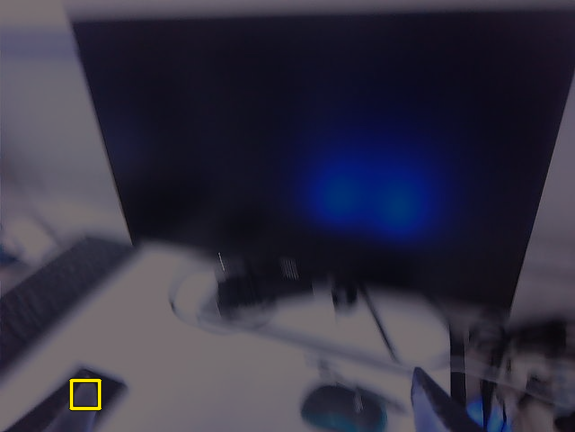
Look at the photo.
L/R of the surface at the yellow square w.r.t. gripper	Left.
